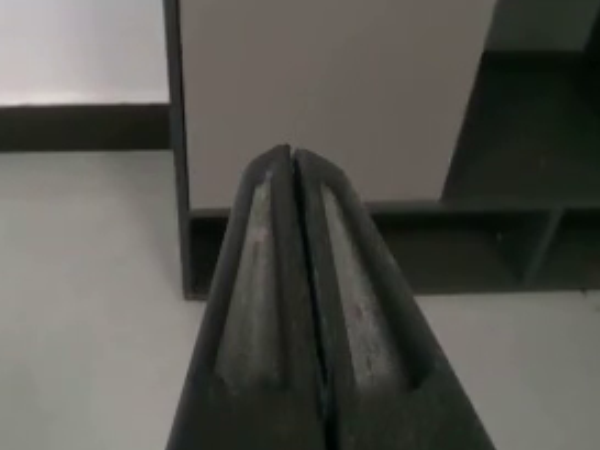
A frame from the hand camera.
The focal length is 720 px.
- Point (95,148) from point (130,192), distance? Give it in inches. Leave out the unit.
= 2.7
- please estimate depth for point (570,372)
Give it in inches. Leave out the unit.
= 23.4
- Would you say point (95,148) sits under 20 inches away from the camera? Reply YES or NO.
= NO
- From point (528,185), how far is point (121,12)? Give it in inches. Leave out the unit.
= 14.6
